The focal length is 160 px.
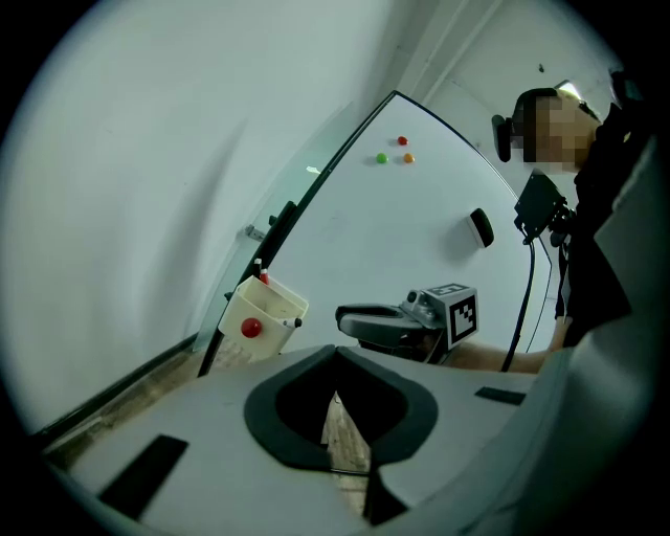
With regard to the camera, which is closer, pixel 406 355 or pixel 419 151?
pixel 406 355

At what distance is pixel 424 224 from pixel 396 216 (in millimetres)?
79

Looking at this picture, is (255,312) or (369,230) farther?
(369,230)

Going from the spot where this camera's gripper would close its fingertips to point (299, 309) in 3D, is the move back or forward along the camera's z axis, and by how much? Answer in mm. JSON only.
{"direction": "forward", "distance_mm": 171}

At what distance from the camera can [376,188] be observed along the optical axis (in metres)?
0.344

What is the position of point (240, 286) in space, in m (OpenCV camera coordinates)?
(-0.157, 0.033, 0.240)

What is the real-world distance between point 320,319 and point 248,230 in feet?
2.668

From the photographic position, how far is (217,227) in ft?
2.198

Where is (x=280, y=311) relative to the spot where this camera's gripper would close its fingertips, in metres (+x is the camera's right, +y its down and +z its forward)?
(-0.109, 0.030, 0.168)

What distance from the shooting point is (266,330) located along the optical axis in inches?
8.93

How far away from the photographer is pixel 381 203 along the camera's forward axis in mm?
345

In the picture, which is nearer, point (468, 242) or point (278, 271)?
point (278, 271)

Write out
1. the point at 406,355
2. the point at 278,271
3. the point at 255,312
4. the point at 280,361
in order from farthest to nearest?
1. the point at 278,271
2. the point at 255,312
3. the point at 406,355
4. the point at 280,361

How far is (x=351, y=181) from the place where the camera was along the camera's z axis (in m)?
0.340

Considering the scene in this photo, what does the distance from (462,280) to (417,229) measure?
196 mm

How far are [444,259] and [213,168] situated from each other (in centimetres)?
81.8

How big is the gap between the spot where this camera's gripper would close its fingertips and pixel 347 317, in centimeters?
6.8

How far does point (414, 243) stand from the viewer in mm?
351

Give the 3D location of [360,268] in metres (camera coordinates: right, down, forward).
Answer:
(0.057, 0.004, 0.341)

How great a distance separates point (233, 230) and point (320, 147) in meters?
0.863

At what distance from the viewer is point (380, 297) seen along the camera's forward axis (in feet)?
1.131

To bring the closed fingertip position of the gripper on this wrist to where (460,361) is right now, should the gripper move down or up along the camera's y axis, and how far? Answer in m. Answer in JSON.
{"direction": "down", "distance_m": 0.083}

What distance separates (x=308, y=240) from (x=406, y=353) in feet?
0.896

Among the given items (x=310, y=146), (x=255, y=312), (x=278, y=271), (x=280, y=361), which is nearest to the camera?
(x=280, y=361)

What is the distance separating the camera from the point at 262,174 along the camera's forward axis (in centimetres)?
75.4

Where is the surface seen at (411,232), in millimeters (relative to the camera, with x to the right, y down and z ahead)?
(185, -81, 350)

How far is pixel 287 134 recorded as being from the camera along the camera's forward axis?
0.701 m
